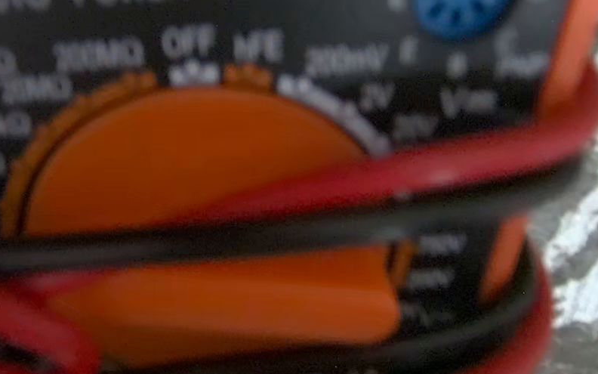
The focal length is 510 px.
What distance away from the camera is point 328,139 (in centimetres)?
5.0

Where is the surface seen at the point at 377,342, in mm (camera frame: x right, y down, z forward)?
(9, 17, 64)

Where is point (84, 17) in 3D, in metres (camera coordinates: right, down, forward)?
(-0.018, -0.014, 0.040)

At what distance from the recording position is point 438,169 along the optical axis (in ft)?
0.164

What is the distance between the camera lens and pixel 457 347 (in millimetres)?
67

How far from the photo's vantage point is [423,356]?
2.60 inches

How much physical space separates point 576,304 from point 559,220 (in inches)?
1.13

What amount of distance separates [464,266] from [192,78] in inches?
1.51

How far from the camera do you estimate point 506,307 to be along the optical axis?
0.067 m

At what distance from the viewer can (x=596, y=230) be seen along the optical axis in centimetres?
12.7

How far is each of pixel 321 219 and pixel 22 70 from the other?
0.030 meters

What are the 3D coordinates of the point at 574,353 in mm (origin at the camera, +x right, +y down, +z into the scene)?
(72, 40, 152)

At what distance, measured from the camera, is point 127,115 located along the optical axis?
0.147 feet

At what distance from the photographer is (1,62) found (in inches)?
1.62

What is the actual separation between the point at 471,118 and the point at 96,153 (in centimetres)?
3.6

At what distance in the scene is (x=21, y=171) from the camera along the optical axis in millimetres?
46

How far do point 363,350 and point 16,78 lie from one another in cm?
4.7
